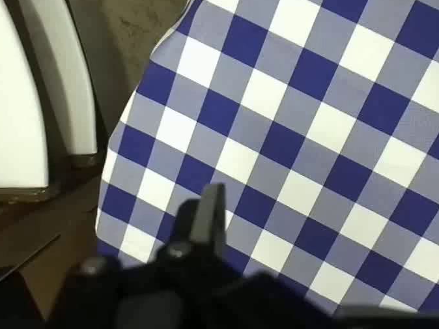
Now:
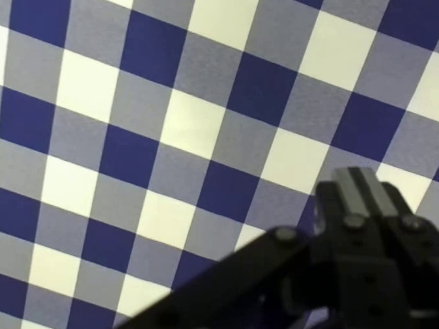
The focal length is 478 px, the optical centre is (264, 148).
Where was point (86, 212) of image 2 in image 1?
[310, 214]
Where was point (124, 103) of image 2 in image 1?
[357, 143]
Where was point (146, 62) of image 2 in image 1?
[379, 118]
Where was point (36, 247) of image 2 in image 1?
[267, 233]
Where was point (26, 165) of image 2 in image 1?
[277, 175]
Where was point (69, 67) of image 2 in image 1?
[325, 115]
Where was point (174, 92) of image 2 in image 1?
[394, 140]
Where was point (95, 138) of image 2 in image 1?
[330, 163]
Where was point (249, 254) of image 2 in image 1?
on the gripper
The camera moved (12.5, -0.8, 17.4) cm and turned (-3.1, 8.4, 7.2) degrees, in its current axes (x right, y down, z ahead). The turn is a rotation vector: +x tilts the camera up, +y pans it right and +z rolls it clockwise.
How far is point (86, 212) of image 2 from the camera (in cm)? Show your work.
In image 1: (310, 214)
Lens distortion: small
Without the rotation = (310, 214) rotated by (3.1, -8.4, -7.2) degrees = (246, 186)
Disparity in x = 246 - 86 = 160 px
Pixels from centre = 246 - 264 = -18 px
Depth = (focal length · move right - pixels from centre · move ahead) / disparity = (478 · 12.5 - (-18) · 17.4) / 160 = (5975 - (-313.2)) / 160 = 6288.2 / 160 = 39.3 cm
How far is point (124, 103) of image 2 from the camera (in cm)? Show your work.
In image 1: (357, 143)
Lens distortion: small
Without the rotation = (357, 143) rotated by (3.1, -8.4, -7.2) degrees = (283, 110)
Disparity in x = 283 - 124 = 159 px
Pixels from centre = 283 - 264 = 19 px
Depth = (focal length · move right - pixels from centre · move ahead) / disparity = (478 · 12.5 - 19 · 17.4) / 159 = (5975 - 330.6) / 159 = 5644.4 / 159 = 35.5 cm
